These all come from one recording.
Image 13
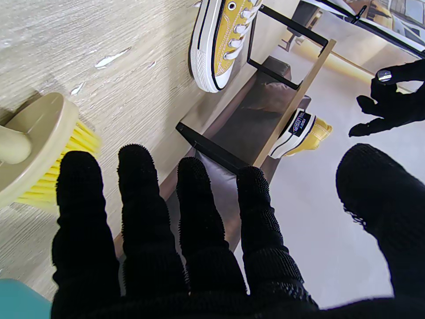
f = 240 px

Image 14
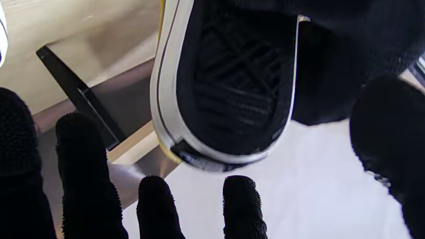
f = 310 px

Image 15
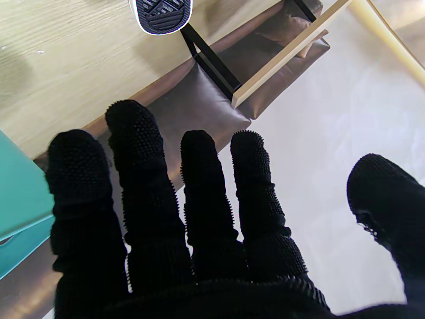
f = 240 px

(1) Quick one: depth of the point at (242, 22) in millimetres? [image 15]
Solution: The distance between the lens and the point at (242, 22) is 632 millimetres.
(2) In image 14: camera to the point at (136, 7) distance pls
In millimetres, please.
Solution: Measured from the camera, the point at (136, 7) is 421 millimetres away.
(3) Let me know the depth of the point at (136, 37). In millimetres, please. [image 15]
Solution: The camera sees the point at (136, 37) at a depth of 358 millimetres.
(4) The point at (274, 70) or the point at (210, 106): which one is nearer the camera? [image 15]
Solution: Looking at the point at (274, 70) and the point at (210, 106), what sits nearer the lens is the point at (274, 70).
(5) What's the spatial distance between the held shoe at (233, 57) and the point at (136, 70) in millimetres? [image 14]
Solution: As the crow flies, the held shoe at (233, 57) to the point at (136, 70) is 498 millimetres.
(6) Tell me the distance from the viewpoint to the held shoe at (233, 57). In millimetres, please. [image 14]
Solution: The camera sees the held shoe at (233, 57) at a depth of 138 millimetres.
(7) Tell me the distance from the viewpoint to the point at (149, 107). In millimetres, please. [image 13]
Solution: The camera sees the point at (149, 107) at a depth of 313 millimetres.
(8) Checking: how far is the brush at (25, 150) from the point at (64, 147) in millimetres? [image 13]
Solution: The distance of the brush at (25, 150) from the point at (64, 147) is about 25 millimetres.
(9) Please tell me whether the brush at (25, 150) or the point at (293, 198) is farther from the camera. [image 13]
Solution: Comparing the brush at (25, 150) with the point at (293, 198), the object at greater depth is the point at (293, 198).
